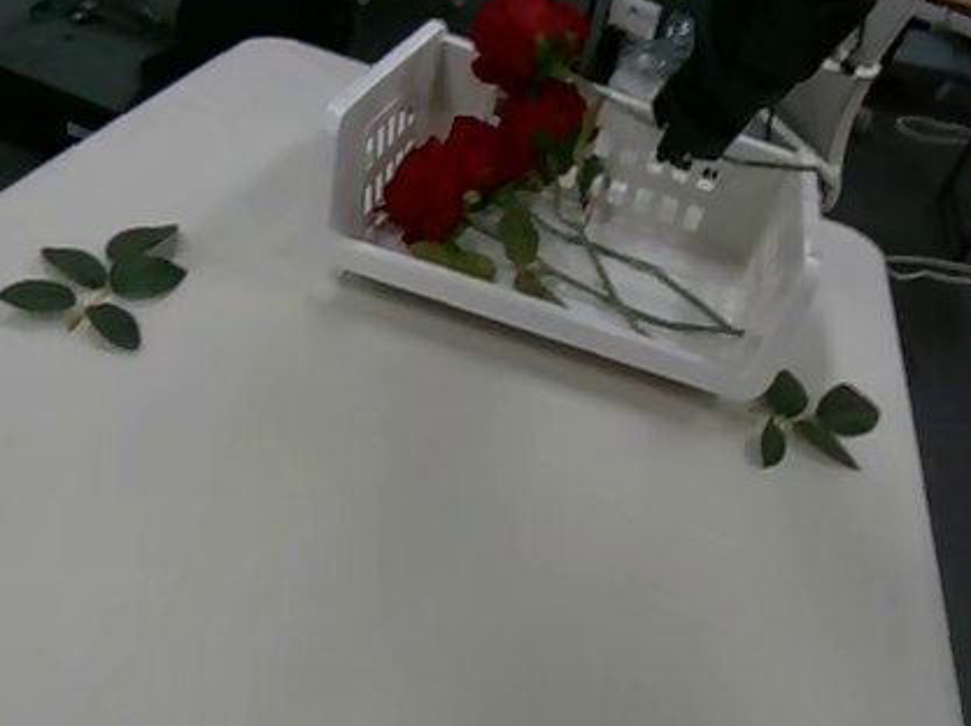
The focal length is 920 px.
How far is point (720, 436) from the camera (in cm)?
67.3
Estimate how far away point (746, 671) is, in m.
0.521
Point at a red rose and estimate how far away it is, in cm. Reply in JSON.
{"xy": [548, 126], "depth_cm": 77.9}
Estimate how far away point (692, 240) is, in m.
0.861
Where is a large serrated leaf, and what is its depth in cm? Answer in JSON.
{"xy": [80, 266], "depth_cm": 62.4}
